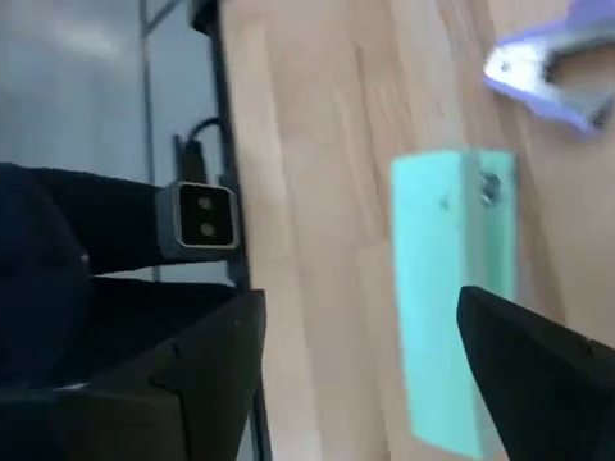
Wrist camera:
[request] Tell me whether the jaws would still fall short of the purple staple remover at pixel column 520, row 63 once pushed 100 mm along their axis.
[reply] no
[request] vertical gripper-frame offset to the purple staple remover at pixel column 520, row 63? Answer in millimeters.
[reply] up 61
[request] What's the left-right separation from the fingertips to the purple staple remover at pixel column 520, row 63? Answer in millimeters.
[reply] right 68
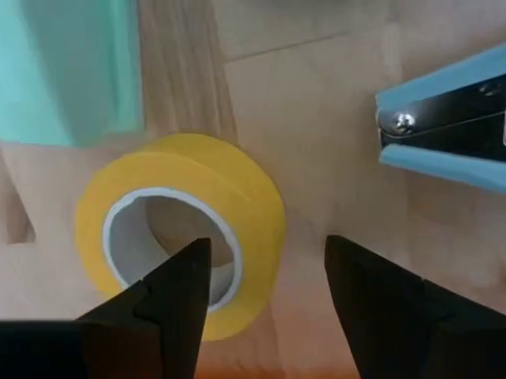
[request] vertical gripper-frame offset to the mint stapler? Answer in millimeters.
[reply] up 56
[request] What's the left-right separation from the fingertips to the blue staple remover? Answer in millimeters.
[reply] right 44
